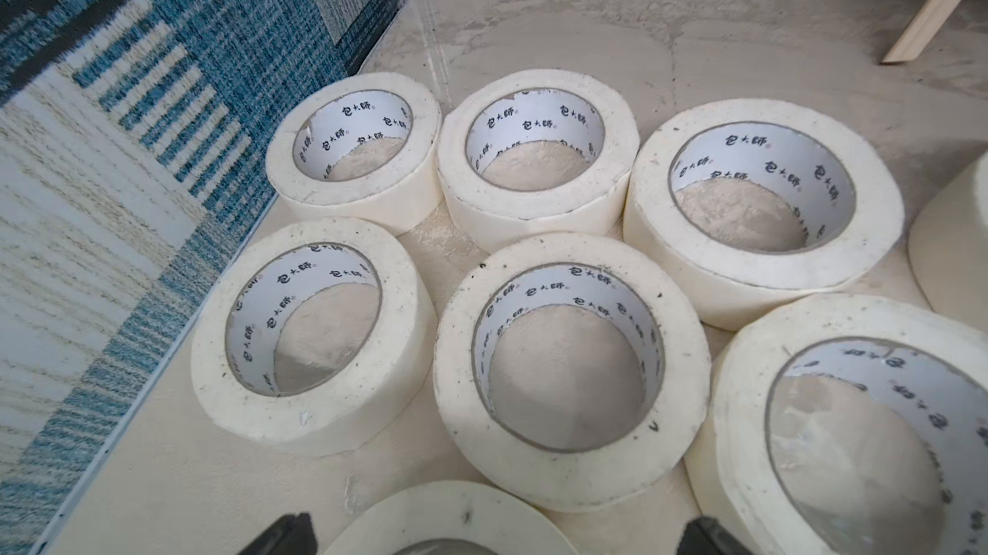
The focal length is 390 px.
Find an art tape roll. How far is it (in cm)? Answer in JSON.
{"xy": [769, 143], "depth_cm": 21.0}
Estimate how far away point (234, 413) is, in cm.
17.3
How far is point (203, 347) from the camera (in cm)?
19.0
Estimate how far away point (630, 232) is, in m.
0.209
